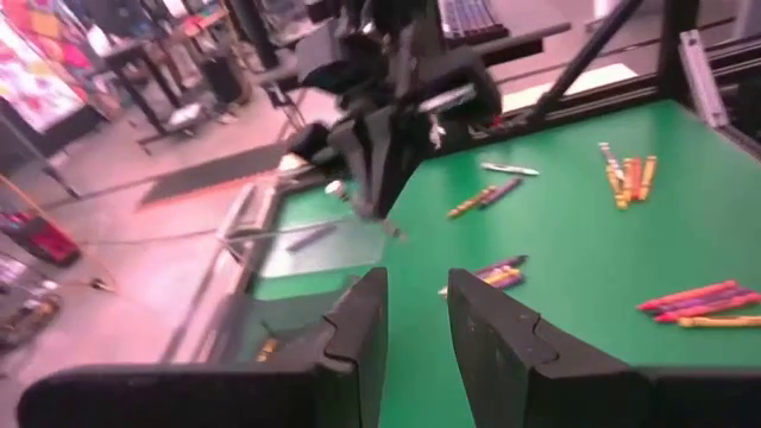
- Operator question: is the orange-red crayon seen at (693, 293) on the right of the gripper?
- Yes
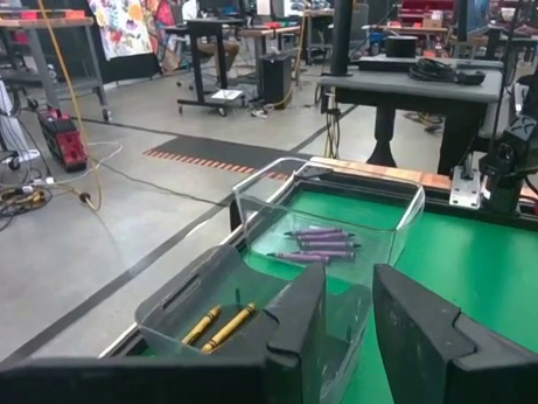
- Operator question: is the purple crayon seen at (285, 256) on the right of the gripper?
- No
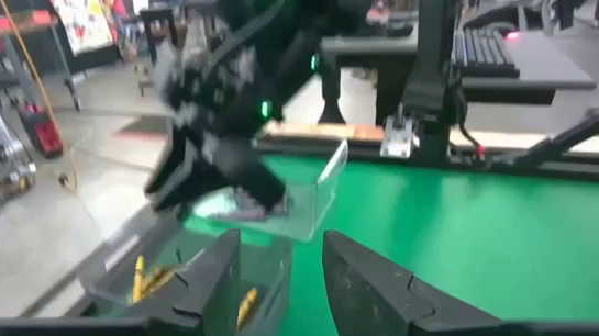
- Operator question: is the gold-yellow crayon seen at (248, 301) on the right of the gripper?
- No
